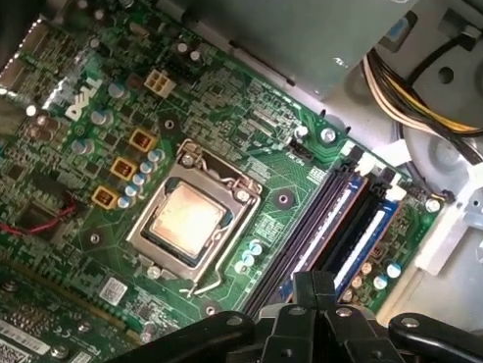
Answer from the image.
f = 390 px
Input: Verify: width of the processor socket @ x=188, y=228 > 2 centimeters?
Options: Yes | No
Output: Yes
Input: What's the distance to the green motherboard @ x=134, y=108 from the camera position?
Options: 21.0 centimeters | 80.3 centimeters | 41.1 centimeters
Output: 21.0 centimeters
